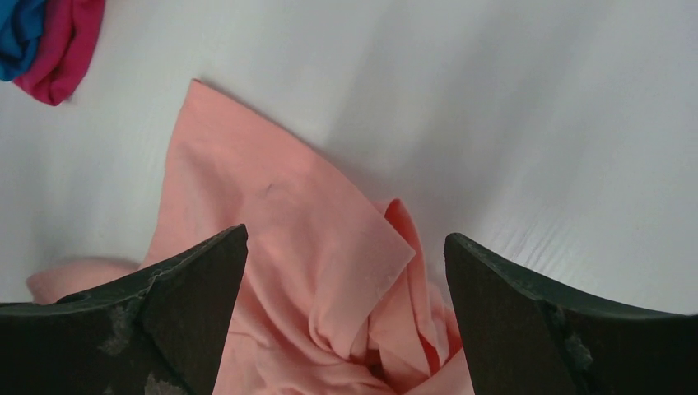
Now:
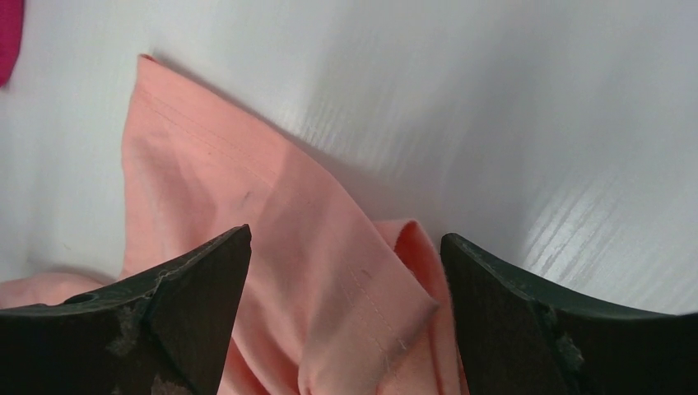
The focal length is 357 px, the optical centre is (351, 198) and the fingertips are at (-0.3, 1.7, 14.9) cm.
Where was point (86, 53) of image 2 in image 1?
[145, 75]
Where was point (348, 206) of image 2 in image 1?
[351, 192]
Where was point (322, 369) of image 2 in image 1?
[328, 309]
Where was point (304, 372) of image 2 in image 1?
[314, 314]
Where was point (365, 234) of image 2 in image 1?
[365, 211]
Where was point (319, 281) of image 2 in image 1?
[326, 245]
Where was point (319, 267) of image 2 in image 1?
[326, 235]
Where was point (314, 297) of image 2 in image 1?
[321, 258]
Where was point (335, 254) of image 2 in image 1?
[339, 225]
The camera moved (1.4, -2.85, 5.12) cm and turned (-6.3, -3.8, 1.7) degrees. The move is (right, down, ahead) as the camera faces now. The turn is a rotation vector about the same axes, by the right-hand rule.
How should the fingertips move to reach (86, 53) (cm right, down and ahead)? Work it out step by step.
Same point in image 1: (145, 75)
Lens distortion: small
Corrected for the turn = (145, 75) rotated by (6.3, 3.8, -1.7) degrees = (163, 41)
Shift in x = 163 - 86 = 77 px
Pixels from centre = 163 - 351 = -188 px
Depth = (focal length * move right - pixels from centre * move ahead) / shift = (357 * 1.4 - (-188) * 5.12) / 77 = (499.8 - (-962.56)) / 77 = 1462.36 / 77 = 19.0 cm
Right of the camera: about -14.3 cm
Down from the camera: about -7.8 cm
Offset = (right, down, depth) - fingertips = (-14.3, -7.8, 19.0) - (-0.3, 1.7, 14.9) = (-14.0, -9.5, 4.1) cm
Would closing now pinch that exact spot? no
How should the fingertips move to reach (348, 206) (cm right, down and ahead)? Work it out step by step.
Same point in image 1: (351, 192)
Lens distortion: small
Corrected for the turn = (351, 192) rotated by (6.3, 3.8, -1.7) degrees = (374, 152)
Shift in y = 152 - 206 = -54 px
Pixels from centre = 152 - 198 = -46 px
Depth = (focal length * move down - pixels from centre * move ahead) / shift = (357 * (-2.85) - (-46) * 5.12) / (-54) = (-1017.45 - (-235.52)) / (-54) = -781.93 / (-54) = 14.5 cm
Right of the camera = (x - centre x) * depth / focal length = (348 - 351) * 14.5 / 357 = -0.1 cm
Down from the camera = (y - centre y) * depth / focal length = (206 - 198) * 14.5 / 357 = 0.3 cm
Offset = (right, down, depth) - fingertips = (-0.1, 0.3, 14.5) - (-0.3, 1.7, 14.9) = (0.2, -1.4, -0.4) cm
Would closing now pinch that exact spot? maybe
